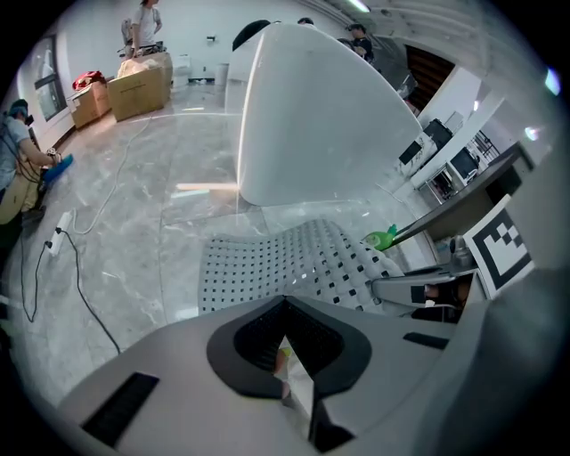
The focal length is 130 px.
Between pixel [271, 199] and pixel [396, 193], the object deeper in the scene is pixel [396, 193].
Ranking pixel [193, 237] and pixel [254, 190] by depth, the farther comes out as pixel [254, 190].
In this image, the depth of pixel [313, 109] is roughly 262 millimeters.
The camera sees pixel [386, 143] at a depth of 421 millimeters.
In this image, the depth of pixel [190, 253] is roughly 391 millimeters.
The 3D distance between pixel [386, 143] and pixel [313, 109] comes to 387 millimeters.
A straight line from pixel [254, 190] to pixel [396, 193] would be 1577 millimeters long.
